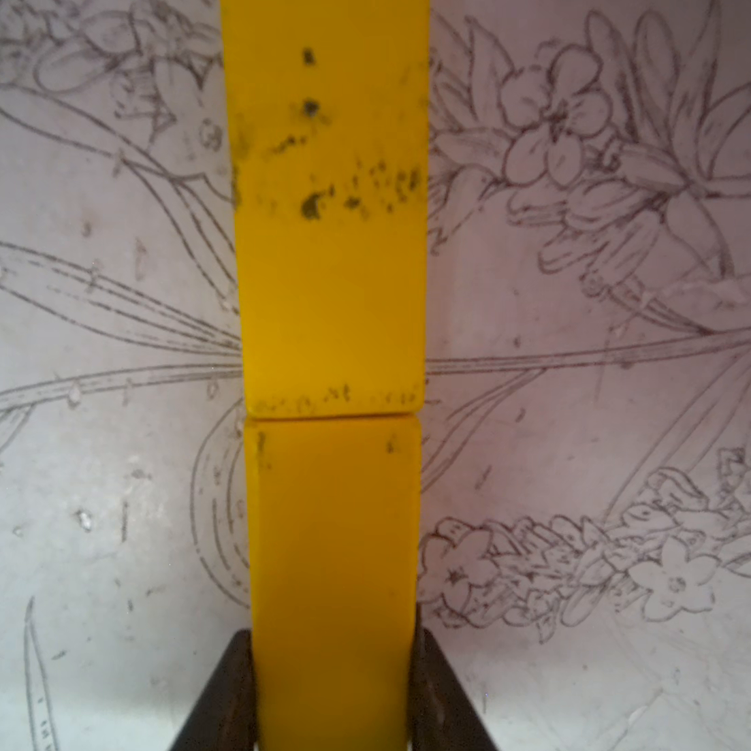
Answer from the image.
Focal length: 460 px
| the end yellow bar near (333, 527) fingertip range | 3 centimetres |
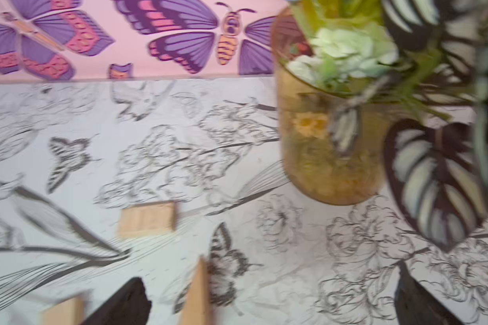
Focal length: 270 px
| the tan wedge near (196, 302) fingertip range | 18 centimetres |
